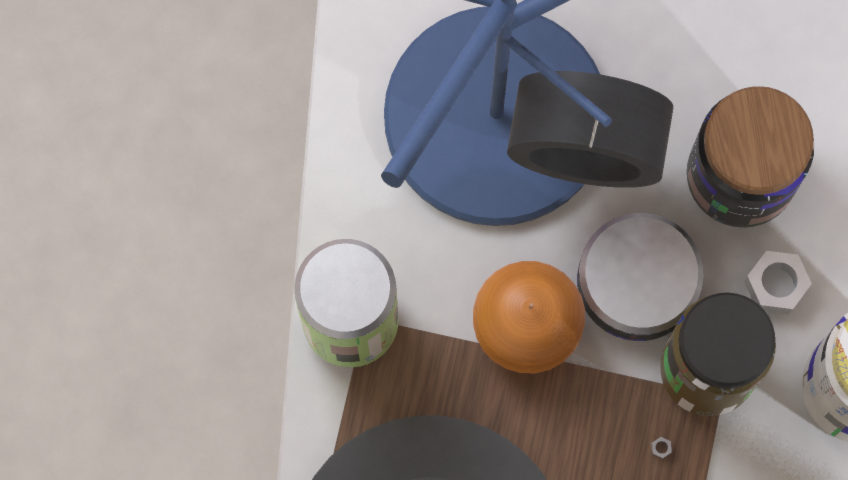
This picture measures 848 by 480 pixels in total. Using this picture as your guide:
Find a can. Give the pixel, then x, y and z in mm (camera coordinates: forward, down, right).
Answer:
(639, 276), at (1749, 25, 147)

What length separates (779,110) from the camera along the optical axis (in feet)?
5.58

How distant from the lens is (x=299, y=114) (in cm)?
248.0

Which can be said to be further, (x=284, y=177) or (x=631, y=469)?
(x=284, y=177)

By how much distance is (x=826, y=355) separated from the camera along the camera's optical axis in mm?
1657

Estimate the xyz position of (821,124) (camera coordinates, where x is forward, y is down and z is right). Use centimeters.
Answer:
(180.7, -8.1, 28.0)

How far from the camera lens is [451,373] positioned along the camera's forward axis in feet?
5.80

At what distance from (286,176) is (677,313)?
79.3 centimetres

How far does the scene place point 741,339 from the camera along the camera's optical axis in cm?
164.7

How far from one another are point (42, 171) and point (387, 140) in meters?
0.76

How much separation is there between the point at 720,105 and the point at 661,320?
154 millimetres

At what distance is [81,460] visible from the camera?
241.0 centimetres

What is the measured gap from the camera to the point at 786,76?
5.953ft

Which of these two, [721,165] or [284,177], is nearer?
[721,165]

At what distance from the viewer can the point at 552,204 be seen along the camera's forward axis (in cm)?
178.1

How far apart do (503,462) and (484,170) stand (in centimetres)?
20.5

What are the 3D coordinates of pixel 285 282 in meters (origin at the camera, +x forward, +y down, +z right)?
(2.445, 0.041, -0.132)

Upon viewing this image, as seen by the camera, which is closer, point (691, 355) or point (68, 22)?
point (691, 355)
